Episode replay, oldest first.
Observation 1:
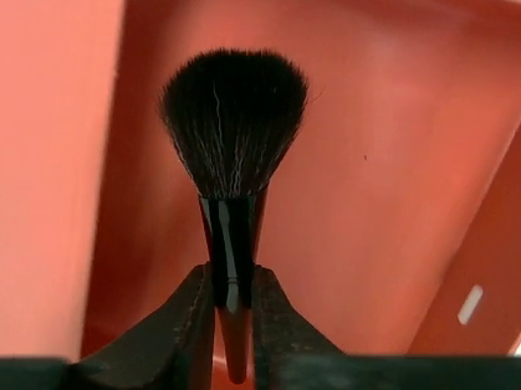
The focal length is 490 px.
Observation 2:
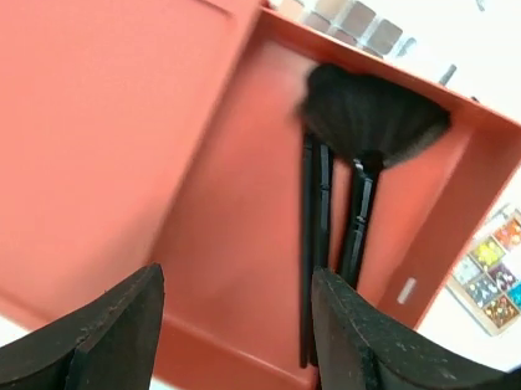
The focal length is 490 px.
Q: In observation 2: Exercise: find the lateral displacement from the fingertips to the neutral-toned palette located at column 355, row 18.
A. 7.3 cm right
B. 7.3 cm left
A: A
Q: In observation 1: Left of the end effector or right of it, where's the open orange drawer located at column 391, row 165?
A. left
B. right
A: B
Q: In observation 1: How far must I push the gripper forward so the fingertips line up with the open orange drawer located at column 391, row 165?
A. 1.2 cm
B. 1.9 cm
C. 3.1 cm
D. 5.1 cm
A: D
